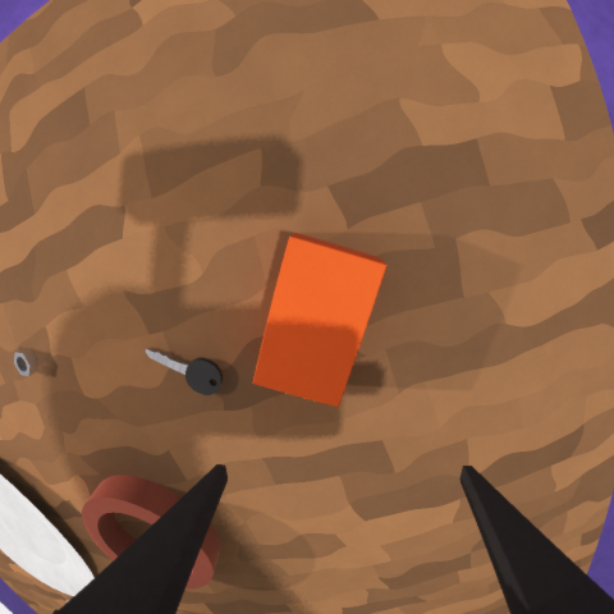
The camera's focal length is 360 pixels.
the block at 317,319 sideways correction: left 0.011 meters
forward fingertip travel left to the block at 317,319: 0.050 meters
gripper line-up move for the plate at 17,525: left 0.350 meters and down 0.202 meters
